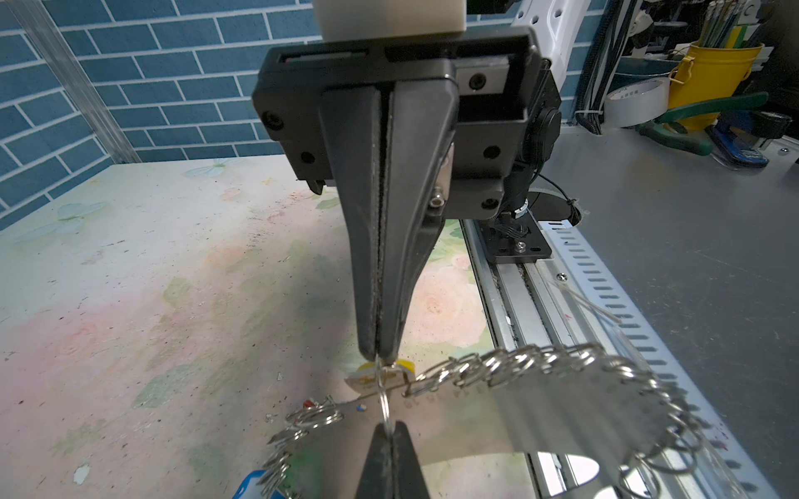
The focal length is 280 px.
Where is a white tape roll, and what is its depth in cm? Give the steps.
Location: (636, 102)
Edge pixels: (632, 84), (642, 123)
Size in the image = sqrt((642 - 632)**2 + (123 - 84)**2) = 40 px
Physical size ~ 8.0 cm
Depth = focal length * physical size / size in the image = 280 * 8.0 / 40 = 56.0 cm
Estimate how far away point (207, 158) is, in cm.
65.9
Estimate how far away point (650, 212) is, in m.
0.36
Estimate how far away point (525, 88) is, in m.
0.09
